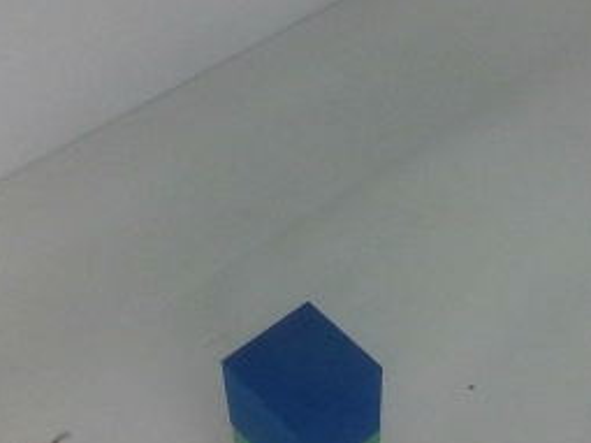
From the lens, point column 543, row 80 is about 80.9 cm away.
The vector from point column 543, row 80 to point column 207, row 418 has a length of 38.3 cm.
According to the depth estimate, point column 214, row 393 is 63.2 cm from the camera.
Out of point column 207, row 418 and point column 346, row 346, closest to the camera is point column 346, row 346.
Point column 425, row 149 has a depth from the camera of 76.7 cm.
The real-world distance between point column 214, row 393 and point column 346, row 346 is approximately 19.7 cm.
